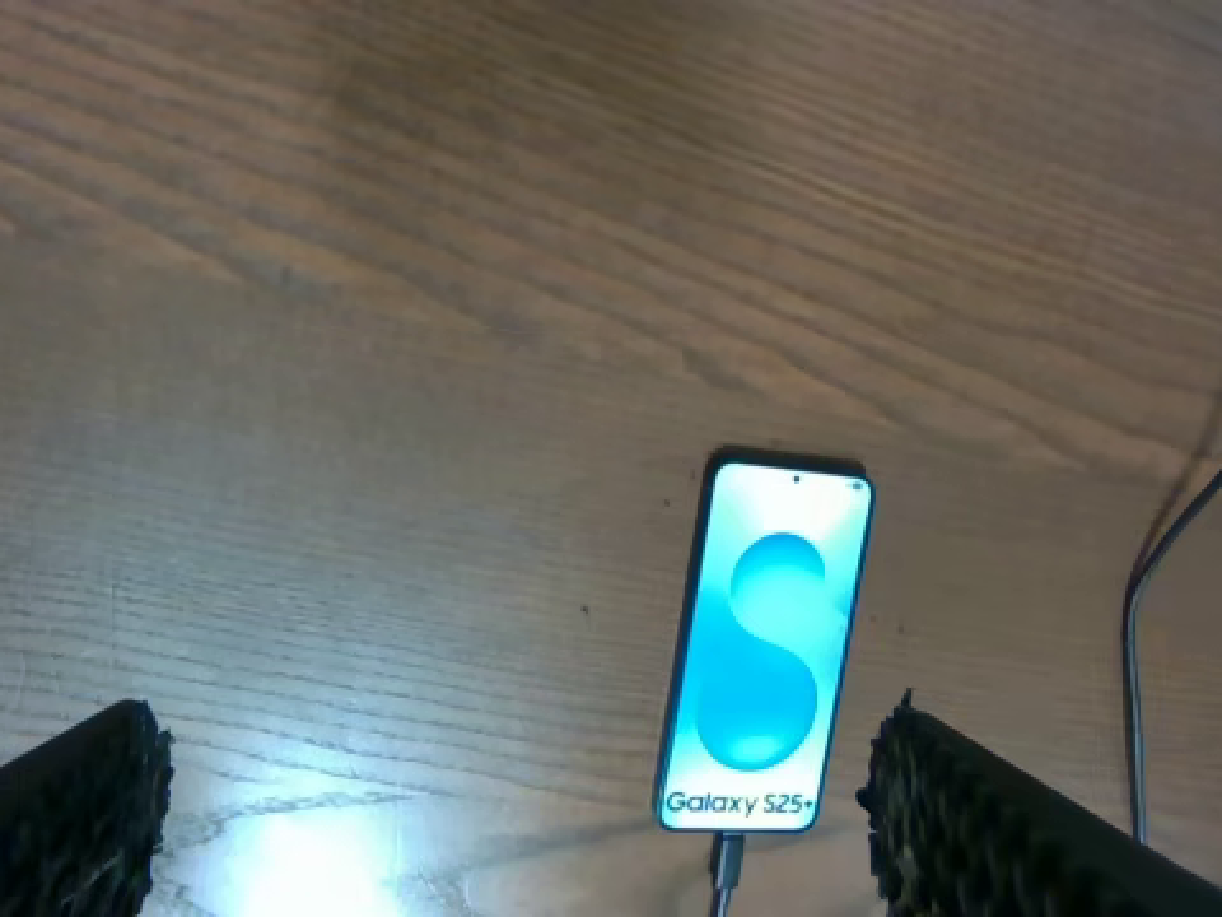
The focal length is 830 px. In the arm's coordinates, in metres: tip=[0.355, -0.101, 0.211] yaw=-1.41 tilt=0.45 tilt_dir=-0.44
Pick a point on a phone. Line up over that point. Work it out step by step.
Phone: at (782, 526)
Where the gripper would land: (367, 501)
Offset right in the picture: about 0.165 m
Offset up in the picture: about -0.014 m
Picture right, in the arm's axes = (cos(yaw), sin(yaw)) = (cos(-1.41), sin(-1.41)) = (0.160, -0.987)
Picture up, in the arm's axes = (-sin(yaw), cos(yaw)) = (0.987, 0.160)
Move = offset right * picture right + offset up * picture up = 0.165 * (0.160, -0.987) + (-0.014) * (0.987, 0.160) = (0.013, -0.165) m
Goal = tip + move = (0.355, -0.101) + (0.013, -0.165) = (0.368, -0.266) m
Length of the move = sqrt(0.013^2 + (-0.165)^2) = 0.166 m
Lined up already (within 0.02 m)? 0.166 >= 0.02, so no
